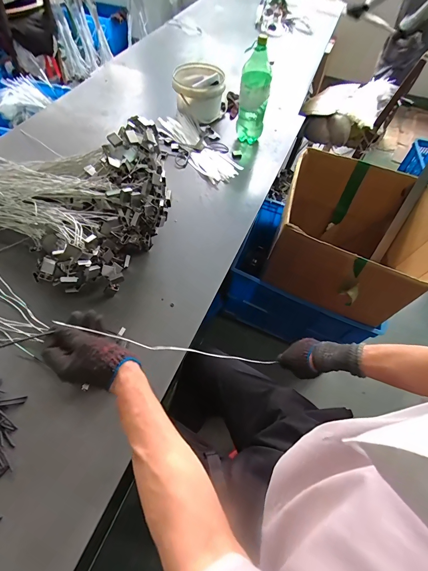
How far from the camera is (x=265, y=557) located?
0.345 meters

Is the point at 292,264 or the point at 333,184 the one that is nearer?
the point at 292,264

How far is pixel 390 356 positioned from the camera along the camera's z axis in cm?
53.8

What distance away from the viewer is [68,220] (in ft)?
2.334

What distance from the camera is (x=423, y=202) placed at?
1220 mm

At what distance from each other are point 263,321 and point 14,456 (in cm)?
109.9

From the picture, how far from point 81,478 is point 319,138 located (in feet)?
6.346

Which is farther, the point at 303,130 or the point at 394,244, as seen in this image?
the point at 303,130

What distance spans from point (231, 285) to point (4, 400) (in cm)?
88.9

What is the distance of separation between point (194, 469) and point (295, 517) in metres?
0.129

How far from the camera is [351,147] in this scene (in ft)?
5.624

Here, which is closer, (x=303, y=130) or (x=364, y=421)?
(x=364, y=421)

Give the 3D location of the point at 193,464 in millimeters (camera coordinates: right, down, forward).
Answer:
(-27, 230, 375)

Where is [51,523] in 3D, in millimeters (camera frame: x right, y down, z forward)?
(-296, 435, 530)

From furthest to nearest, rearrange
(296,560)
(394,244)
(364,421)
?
(394,244) > (364,421) > (296,560)

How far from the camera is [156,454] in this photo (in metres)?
0.362

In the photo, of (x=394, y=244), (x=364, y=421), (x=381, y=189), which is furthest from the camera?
(x=394, y=244)

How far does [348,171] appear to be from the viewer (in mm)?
1113

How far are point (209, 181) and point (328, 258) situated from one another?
0.477m

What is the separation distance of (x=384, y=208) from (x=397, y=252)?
35.0 cm

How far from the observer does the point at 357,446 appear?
34.6cm

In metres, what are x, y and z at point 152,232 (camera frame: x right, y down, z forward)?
(-0.162, -0.138, 0.762)

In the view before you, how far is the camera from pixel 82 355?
0.411 m
